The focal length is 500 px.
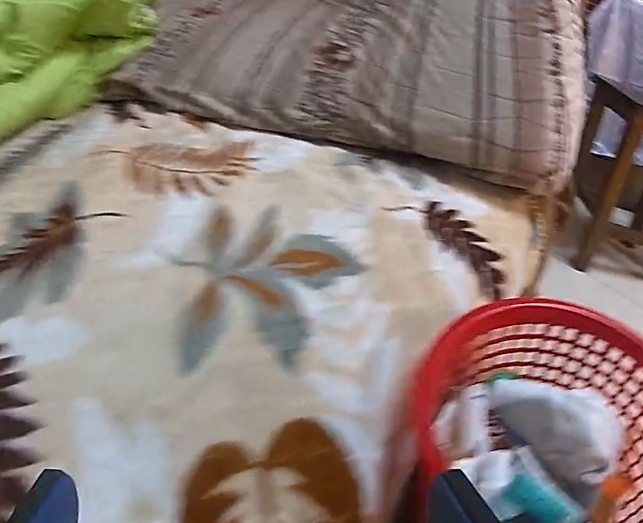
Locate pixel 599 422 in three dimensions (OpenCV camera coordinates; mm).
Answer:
(178, 92, 263)

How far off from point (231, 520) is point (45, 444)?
0.331 feet

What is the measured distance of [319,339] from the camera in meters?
0.294

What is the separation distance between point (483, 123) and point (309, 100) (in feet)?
0.625

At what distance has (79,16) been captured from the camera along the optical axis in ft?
1.769

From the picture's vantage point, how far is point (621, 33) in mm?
1292

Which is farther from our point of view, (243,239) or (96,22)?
(96,22)

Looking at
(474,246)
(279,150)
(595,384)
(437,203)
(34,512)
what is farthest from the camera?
(279,150)

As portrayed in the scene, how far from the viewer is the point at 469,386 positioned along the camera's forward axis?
11.46 inches

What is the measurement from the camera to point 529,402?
0.293m

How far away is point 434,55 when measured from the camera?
491mm

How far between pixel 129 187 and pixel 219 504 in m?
0.313

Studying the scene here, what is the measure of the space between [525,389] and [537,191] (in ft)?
0.805

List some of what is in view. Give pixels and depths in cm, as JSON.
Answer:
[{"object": "bed", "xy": [128, 303], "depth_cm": 29.8}]

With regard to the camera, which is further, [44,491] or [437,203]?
[437,203]

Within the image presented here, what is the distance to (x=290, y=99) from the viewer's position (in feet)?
1.772

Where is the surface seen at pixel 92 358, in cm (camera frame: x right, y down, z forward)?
(-13.0, 5.3, 25.6)

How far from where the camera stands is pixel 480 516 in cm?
8.7
